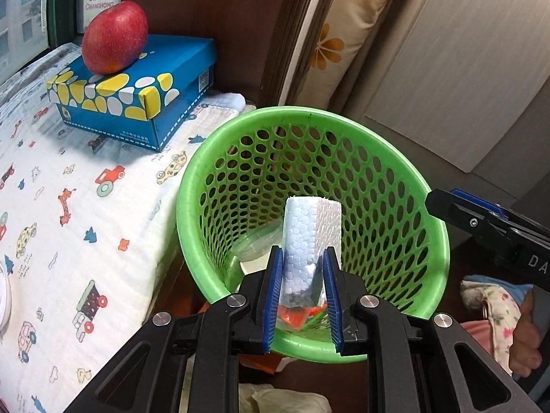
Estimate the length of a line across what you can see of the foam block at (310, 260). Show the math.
True size ≈ 5.7 cm
Opposite edges: (309, 306), (313, 196)
Size in the image = √((313 − 309)² + (306 − 196)²) = 110 px
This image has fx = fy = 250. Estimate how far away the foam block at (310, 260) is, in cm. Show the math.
Depth = focal length × true size ÷ size in the image = 250 × 5.7 ÷ 110 = 13.0 cm
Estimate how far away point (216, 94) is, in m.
0.33
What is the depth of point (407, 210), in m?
0.29
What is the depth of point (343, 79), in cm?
75.0
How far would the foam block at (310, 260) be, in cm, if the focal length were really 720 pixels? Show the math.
Depth = focal length × true size ÷ size in the image = 720 × 5.7 ÷ 110 = 37.3 cm
